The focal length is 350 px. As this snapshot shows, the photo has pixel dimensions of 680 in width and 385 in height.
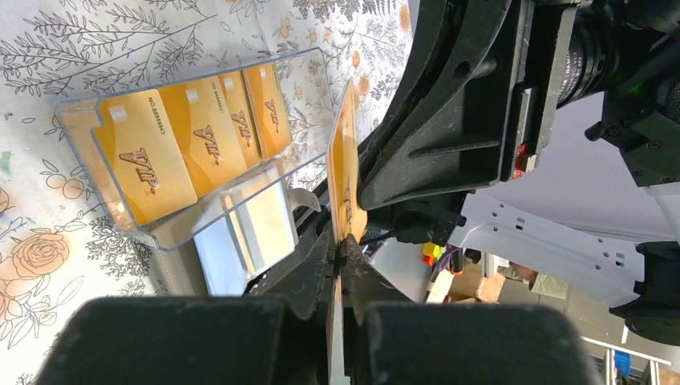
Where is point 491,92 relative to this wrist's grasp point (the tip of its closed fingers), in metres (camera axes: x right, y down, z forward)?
(0.076, -0.069, 0.018)

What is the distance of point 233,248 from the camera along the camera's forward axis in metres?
0.319

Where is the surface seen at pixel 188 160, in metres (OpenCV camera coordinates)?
(-0.116, -0.027, 0.260)

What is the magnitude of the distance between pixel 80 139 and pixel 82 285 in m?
0.098

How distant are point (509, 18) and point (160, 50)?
0.233 m

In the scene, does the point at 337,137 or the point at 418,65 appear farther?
the point at 418,65

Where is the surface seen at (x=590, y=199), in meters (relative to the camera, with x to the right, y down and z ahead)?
(0.468, 0.006, 0.642)

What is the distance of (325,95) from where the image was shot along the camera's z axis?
0.423 m

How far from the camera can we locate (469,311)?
0.033 m

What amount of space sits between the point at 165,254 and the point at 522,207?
696 millimetres

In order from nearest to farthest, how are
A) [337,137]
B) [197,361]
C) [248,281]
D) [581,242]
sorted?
[197,361], [337,137], [248,281], [581,242]

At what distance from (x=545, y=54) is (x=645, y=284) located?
1.068 feet

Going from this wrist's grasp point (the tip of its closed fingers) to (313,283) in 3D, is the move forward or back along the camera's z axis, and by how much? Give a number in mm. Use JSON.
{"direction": "back", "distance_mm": 61}

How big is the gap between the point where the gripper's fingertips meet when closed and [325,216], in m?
0.296

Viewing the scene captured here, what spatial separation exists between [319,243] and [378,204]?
0.189 ft

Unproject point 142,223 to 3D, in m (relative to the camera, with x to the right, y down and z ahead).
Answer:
(-0.140, 0.019, 0.241)

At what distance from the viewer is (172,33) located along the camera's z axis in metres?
0.258

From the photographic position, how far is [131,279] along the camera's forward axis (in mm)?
253

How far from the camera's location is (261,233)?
1.129 ft

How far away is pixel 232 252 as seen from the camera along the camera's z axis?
314mm

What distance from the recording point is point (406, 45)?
0.588 metres

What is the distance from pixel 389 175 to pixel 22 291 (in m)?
0.225

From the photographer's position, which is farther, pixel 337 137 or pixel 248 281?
pixel 248 281

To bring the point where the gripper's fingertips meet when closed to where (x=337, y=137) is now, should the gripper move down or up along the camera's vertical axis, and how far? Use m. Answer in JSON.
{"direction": "up", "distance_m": 0.038}

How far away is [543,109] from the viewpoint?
168mm

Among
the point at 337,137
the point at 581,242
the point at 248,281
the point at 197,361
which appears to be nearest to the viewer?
the point at 197,361

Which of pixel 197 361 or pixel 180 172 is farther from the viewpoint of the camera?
pixel 180 172
